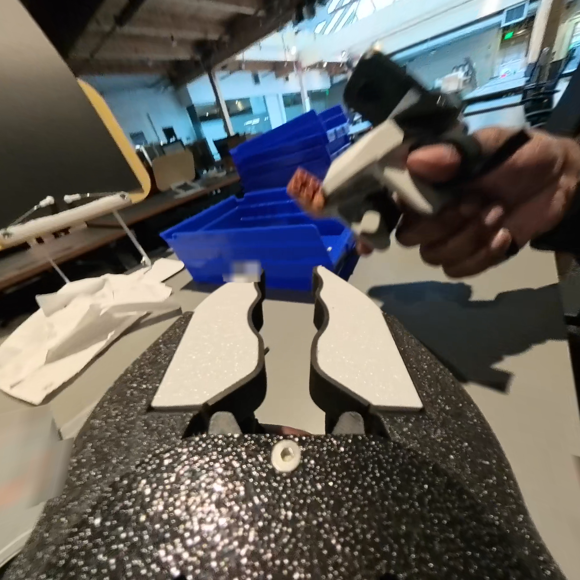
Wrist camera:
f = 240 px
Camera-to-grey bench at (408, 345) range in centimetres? It's 7.9 centimeters away.
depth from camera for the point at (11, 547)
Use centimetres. About 13.6 centimeters.
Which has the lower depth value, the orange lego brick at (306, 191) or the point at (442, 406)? The point at (442, 406) sits closer.
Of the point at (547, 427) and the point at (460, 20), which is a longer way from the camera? The point at (460, 20) is the more distant one.
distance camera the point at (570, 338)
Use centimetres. It's roughly 22.6 centimeters from the lens.
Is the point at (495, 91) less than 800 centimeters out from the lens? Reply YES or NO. YES.
